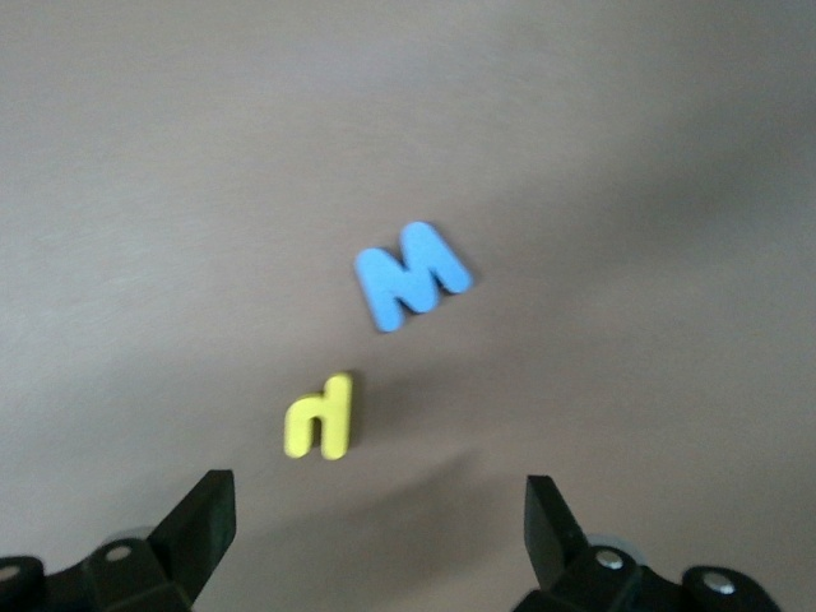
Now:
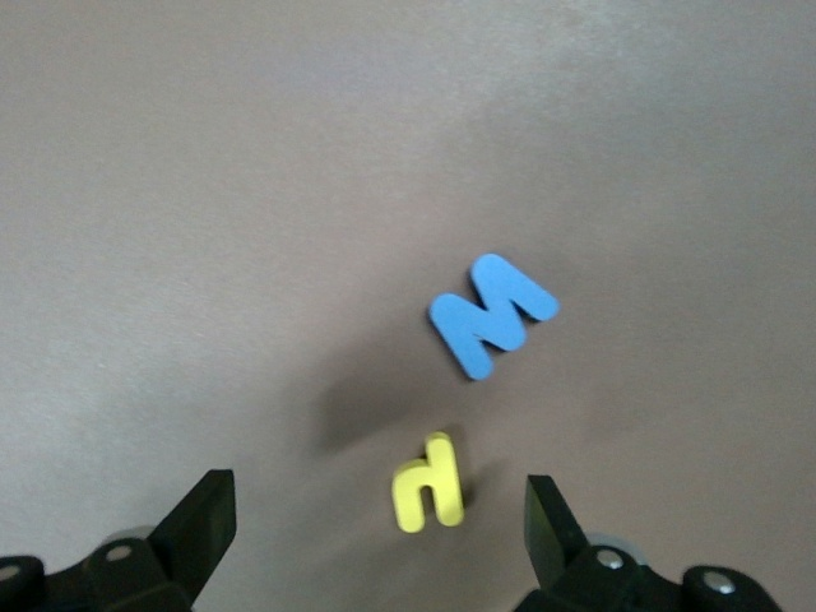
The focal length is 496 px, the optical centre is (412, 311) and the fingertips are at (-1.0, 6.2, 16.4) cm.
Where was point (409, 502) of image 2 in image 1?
[299, 430]
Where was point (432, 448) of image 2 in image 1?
[332, 384]
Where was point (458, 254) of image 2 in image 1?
[390, 218]
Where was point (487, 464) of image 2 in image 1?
[381, 409]
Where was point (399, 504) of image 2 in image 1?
[289, 430]
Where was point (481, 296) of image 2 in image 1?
[404, 258]
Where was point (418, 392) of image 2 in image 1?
[332, 333]
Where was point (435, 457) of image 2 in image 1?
[333, 393]
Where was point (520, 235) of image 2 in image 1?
[451, 213]
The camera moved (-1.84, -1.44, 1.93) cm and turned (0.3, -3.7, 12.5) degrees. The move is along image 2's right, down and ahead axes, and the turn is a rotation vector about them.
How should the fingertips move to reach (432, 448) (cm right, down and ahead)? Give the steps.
Same point in image 1: (332, 384)
Lens distortion: small
Without the rotation = (332, 384) rotated by (-0.3, 3.7, -12.5) degrees = (382, 398)
Shift in x = 382 - 432 = -50 px
Pixels from centre = 382 - 412 = -30 px
Depth = (focal length · move right - pixels from centre · move ahead) / shift = (496 · (-1.84) - (-30) · 1.93) / (-50) = (-912.64 - (-57.9)) / (-50) = -854.74 / (-50) = 17.1 cm
Right of the camera = (x - centre x) · depth / focal length = (432 - 412) · 17.1 / 496 = 0.7 cm
Down from the camera = (y - centre y) · depth / focal length = (448 - 311) · 17.1 / 496 = 4.7 cm
Offset = (right, down, depth) - fingertips = (0.7, 4.7, 17.1) - (-1.0, 6.2, 16.4) = (1.7, -1.5, 0.7) cm
Between the fingers? maybe
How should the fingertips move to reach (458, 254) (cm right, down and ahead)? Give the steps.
Same point in image 1: (390, 218)
Lens distortion: small
Without the rotation = (390, 218) rotated by (-0.3, 3.7, -12.5) degrees = (403, 224)
Shift in x = 403 - 458 = -55 px
Pixels from centre = 403 - 412 = -9 px
Depth = (focal length · move right - pixels from centre · move ahead) / shift = (496 · (-1.84) - (-9) · 1.93) / (-55) = (-912.64 - (-17.37)) / (-55) = -895.27 / (-55) = 16.3 cm
Right of the camera = (x - centre x) · depth / focal length = (458 - 412) · 16.3 / 496 = 1.5 cm
Down from the camera = (y - centre y) · depth / focal length = (254 - 311) · 16.3 / 496 = -1.9 cm
Offset = (right, down, depth) - fingertips = (1.5, -1.9, 16.3) - (-1.0, 6.2, 16.4) = (2.5, -8.1, -0.1) cm
Between the fingers? no
